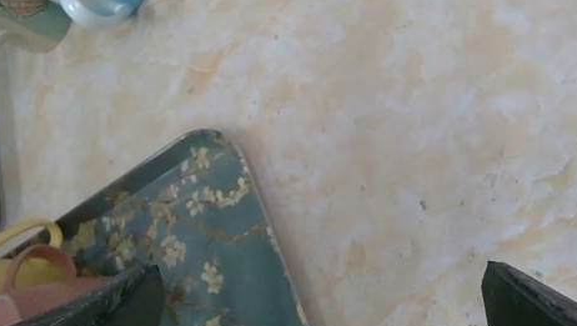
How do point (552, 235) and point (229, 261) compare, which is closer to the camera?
point (552, 235)
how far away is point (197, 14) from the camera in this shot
48.0 cm
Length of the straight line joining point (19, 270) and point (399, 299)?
30.3 cm
